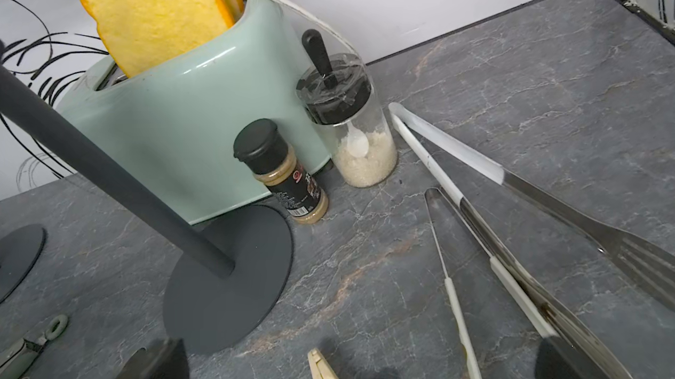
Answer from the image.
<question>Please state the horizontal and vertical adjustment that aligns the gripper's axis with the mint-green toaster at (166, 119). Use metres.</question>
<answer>0.166 metres left; 0.024 metres down</answer>
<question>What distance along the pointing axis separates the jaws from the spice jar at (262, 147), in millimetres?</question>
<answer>192 millimetres</answer>
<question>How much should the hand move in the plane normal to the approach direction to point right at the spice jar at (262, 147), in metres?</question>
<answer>0.080 metres left; 0.036 metres down</answer>
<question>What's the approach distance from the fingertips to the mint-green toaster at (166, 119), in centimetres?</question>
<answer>21.8 centimetres</answer>
